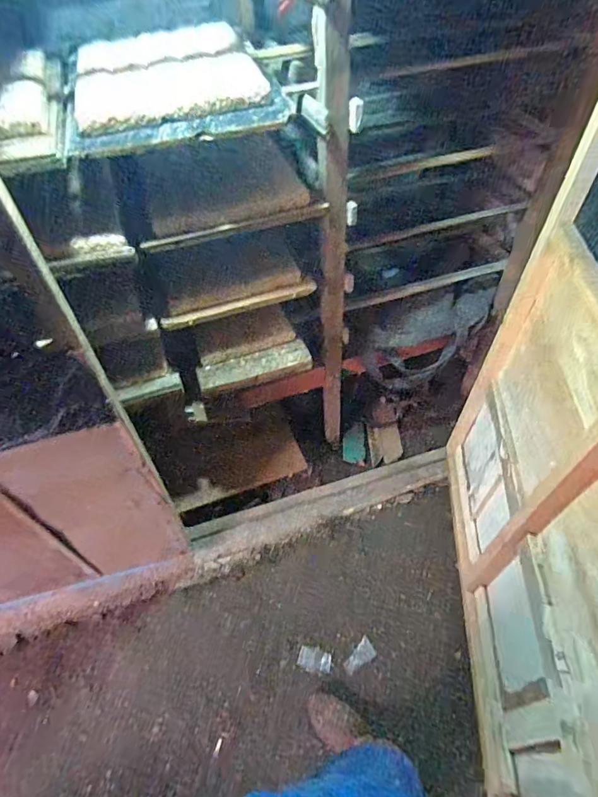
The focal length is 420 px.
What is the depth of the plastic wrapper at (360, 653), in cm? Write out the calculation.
Opposite edges: (372, 643), (347, 674)
True span ≈ 11.9 cm
Span in the image = √((372 - 347)² + (674 - 643)²) = 40 px
Distance from the camera = focal length · true span / span in the image = 420 · 11.9 / 40 = 125.0 cm
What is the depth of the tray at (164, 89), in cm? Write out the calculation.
Opposite edges: (66, 141), (290, 102)
True span ≈ 42.6 cm
Span in the image = √((290 - 66)² + (141 - 102)²) = 227 px
Distance from the camera = focal length · true span / span in the image = 420 · 42.6 / 227 = 78.8 cm
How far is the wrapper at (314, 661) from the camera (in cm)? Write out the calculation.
Opposite edges: (296, 660), (331, 660)
True span ≈ 10.5 cm
Span in the image = 331 - 296 = 35 px
Distance from the camera = focal length · true span / span in the image = 420 · 10.5 / 35 = 126.0 cm
